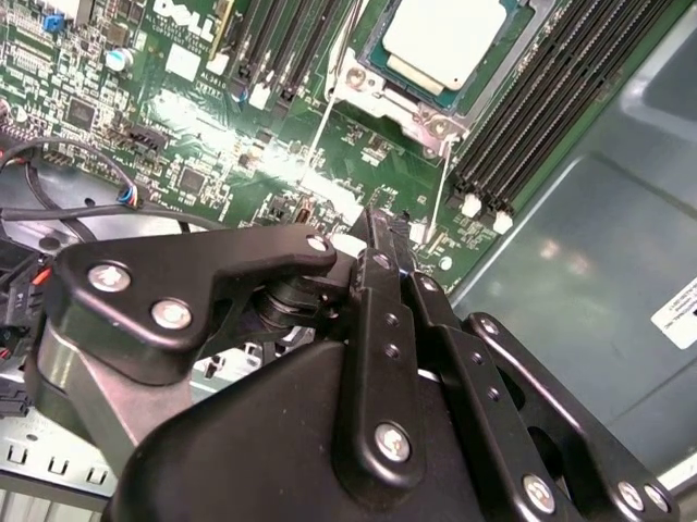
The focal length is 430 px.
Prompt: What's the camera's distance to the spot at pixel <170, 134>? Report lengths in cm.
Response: Approximately 21.1 cm

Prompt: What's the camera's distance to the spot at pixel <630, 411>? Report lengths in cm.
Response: Approximately 14.0 cm

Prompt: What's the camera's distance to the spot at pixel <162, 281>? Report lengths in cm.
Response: Approximately 7.5 cm

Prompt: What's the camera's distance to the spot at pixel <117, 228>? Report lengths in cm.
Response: Approximately 25.2 cm

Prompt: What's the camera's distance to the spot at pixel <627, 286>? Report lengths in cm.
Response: Approximately 16.0 cm

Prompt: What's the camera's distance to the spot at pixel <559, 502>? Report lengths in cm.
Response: Approximately 6.7 cm

